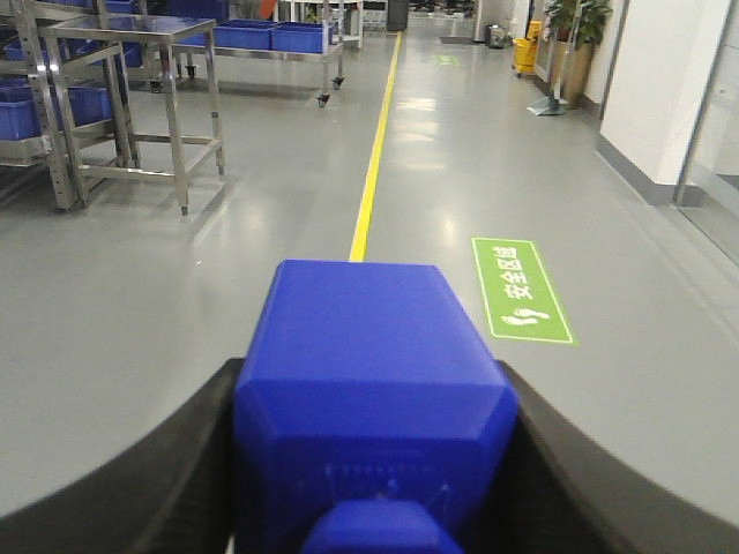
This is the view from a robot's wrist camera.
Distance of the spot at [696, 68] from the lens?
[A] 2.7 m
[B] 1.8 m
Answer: A
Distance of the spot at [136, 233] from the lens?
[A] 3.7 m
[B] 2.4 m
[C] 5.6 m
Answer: B
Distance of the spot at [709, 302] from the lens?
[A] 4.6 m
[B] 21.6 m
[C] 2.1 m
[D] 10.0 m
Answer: C
